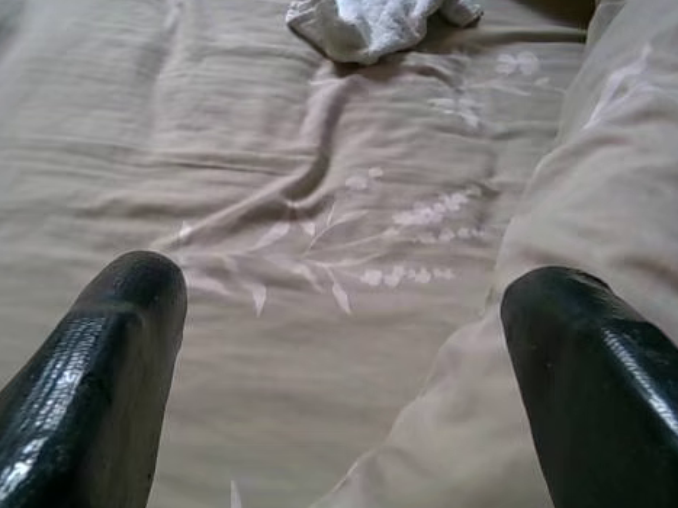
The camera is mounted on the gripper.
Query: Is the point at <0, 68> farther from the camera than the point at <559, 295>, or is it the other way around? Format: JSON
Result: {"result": "point at <0, 68>"}
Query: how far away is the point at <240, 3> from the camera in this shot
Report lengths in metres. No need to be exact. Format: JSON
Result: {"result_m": 0.58}
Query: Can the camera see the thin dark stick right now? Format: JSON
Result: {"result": false}
